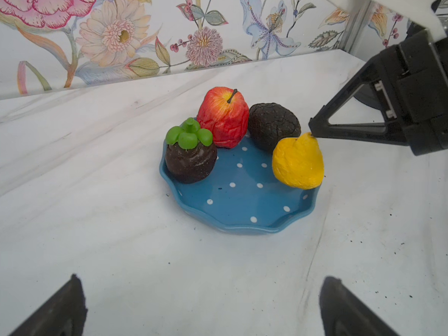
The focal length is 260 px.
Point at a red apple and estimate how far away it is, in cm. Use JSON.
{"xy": [223, 114], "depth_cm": 30.1}
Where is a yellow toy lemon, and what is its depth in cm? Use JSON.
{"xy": [296, 153], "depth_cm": 26.8}
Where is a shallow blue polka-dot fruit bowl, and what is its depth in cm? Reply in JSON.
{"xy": [241, 200], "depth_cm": 28.5}
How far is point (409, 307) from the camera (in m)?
0.23
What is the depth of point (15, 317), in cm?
19.9
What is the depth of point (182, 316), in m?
0.21
